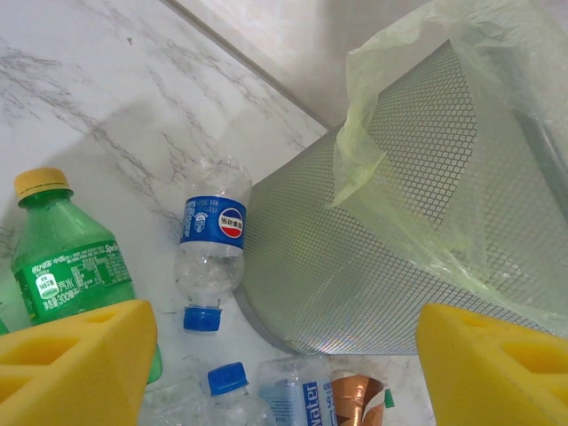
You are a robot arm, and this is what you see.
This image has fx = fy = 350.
Query: Which is closer: pixel <201, 283>, pixel <65, 262>?
Result: pixel <65, 262>
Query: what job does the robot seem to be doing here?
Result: picking up empty drink containers
Query: Is the green yellow-capped bottle at <66, 266> or is pixel <204, 336> the farther one from the camera?
Result: pixel <204, 336>
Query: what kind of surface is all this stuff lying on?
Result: It's a white marble-look surface with grey veining.
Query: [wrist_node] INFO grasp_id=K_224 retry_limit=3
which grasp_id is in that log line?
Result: K_224
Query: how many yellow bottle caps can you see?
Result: just one
Query: Need depth of pixel <364, 270> from the camera. Measure in cm. Leave out the unit.
Result: 24.0
Query: What distance is pixel <311, 128> from the camera at (cm)? Leave out the unit.
Result: 56.2
